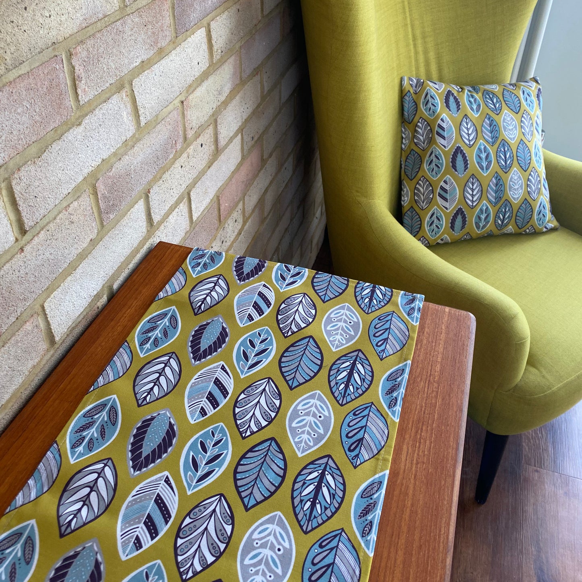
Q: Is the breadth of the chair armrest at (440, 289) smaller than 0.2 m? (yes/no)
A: yes
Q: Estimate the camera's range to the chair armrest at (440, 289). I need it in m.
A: It's 1.49 m away.
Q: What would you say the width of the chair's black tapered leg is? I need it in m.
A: Around 0.04 m, I'd say.
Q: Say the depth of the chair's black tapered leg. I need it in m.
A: Maybe 1.67 m.
